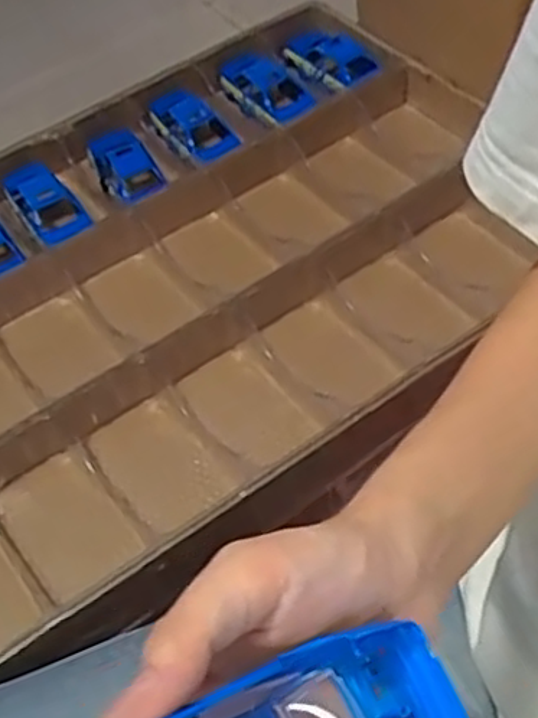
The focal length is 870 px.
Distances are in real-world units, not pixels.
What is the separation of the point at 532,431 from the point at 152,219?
1.766 ft

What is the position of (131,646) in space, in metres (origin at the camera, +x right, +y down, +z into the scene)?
(-0.078, 0.164, 0.483)

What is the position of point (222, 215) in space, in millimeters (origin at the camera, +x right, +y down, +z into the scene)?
(-42, -129, 826)

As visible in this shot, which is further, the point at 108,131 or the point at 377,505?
the point at 108,131

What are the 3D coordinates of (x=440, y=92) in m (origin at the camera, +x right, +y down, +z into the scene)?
(0.168, -0.255, 0.882)

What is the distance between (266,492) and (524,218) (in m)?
0.29

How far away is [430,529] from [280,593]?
64mm

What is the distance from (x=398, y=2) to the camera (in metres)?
0.87

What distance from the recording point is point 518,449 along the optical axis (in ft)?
1.01

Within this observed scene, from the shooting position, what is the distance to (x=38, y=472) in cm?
65.6

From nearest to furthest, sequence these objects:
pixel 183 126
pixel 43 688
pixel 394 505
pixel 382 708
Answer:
1. pixel 382 708
2. pixel 394 505
3. pixel 43 688
4. pixel 183 126

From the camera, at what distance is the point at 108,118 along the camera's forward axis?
90.1 cm

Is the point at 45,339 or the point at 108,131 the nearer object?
the point at 45,339

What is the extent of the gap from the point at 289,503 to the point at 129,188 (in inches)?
14.88

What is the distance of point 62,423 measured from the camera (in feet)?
2.13

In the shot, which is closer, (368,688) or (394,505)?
(368,688)

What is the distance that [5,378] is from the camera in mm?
755

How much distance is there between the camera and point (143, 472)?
25.41 inches

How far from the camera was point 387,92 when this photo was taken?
907 mm

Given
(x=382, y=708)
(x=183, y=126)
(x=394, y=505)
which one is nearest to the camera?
(x=382, y=708)

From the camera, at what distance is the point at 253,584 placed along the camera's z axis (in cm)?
21.3

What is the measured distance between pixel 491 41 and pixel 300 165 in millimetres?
205

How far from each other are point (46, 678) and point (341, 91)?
63.9cm
